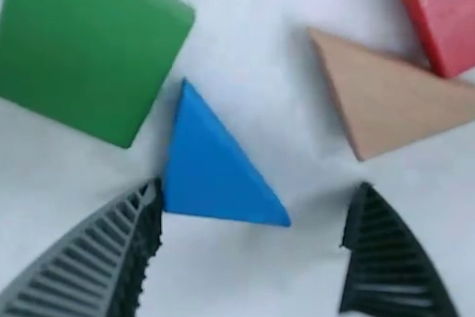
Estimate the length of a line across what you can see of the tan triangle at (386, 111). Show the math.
Real size ~ 2.4 cm
Endpoints: (371, 157), (404, 61)
Size in pixels = sqrt((404 - 371)**2 + (157 - 61)**2) = 102 px
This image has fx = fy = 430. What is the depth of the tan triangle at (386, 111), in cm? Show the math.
Depth = focal length * real size / size in pixels = 430 * 2.4 / 102 = 10.1 cm
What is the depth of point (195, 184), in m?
0.115
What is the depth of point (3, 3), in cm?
9.2
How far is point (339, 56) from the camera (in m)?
0.097
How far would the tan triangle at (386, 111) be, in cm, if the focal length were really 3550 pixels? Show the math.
Depth = focal length * real size / size in pixels = 3550 * 2.4 / 102 = 83.5 cm
